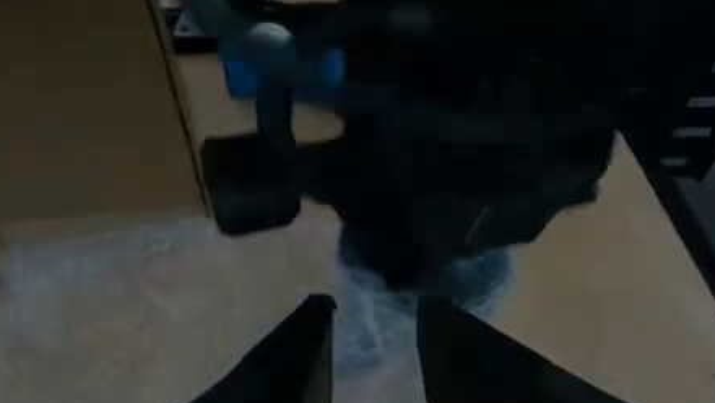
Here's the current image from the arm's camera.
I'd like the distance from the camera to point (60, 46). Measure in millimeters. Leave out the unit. 267
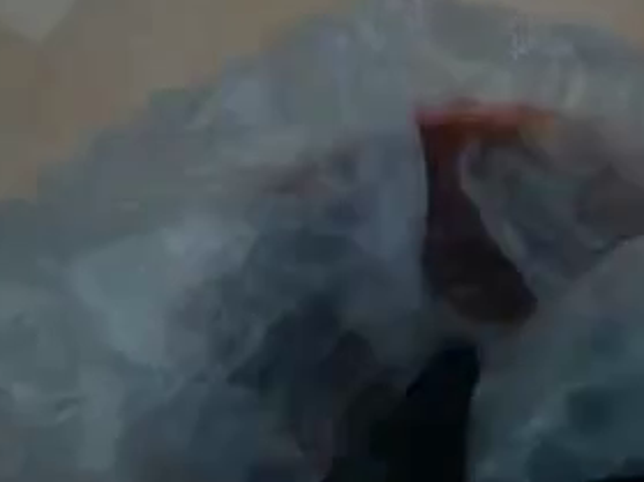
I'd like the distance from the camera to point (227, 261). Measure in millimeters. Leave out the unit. 160
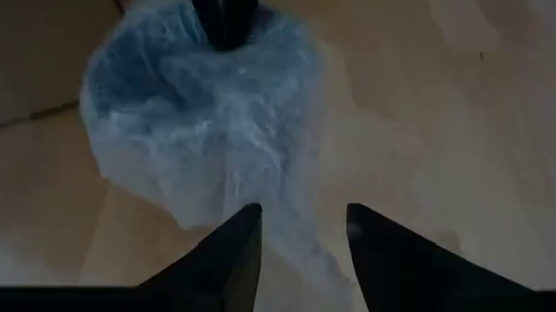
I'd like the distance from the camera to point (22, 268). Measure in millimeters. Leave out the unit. 190
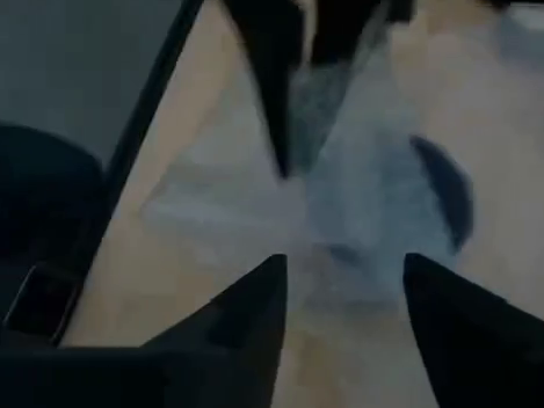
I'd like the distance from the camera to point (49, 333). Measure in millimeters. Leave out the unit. 256
